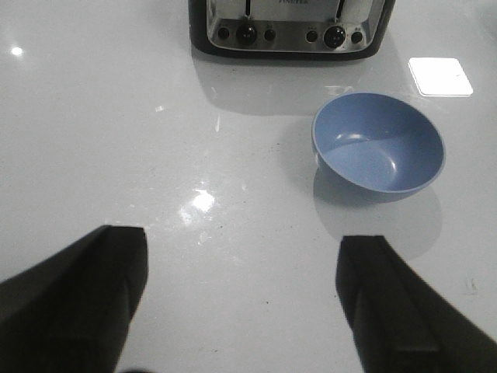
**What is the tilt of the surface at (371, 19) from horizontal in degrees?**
88 deg.

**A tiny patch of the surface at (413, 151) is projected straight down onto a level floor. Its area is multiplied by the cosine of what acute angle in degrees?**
62 deg.

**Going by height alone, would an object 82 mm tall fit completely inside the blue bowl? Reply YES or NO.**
NO.

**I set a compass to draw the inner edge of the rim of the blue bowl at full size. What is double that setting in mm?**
130 mm.

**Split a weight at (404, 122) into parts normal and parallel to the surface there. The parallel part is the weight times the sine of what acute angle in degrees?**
71 deg.

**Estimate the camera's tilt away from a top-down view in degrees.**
33 deg.

